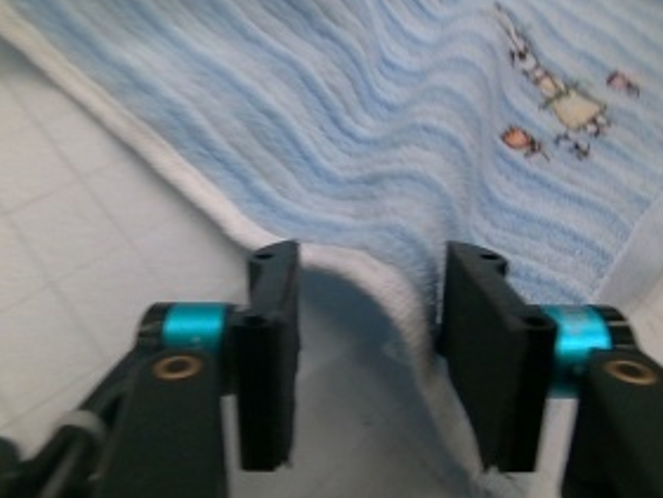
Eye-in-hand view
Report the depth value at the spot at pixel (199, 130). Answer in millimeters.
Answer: 143
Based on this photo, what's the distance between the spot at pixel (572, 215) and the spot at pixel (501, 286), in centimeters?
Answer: 8.2
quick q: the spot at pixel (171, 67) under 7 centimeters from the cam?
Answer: no
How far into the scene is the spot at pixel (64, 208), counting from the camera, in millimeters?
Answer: 126
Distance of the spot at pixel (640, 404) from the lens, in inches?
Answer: 2.5
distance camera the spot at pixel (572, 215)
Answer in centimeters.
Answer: 15.1
